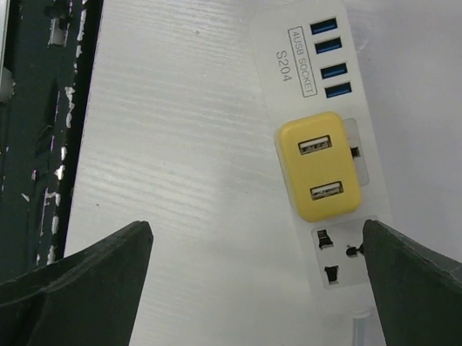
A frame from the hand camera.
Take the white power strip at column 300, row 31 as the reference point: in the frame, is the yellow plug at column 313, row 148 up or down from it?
down

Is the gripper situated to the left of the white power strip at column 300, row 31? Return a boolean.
true

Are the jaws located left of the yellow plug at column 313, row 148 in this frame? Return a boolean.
true

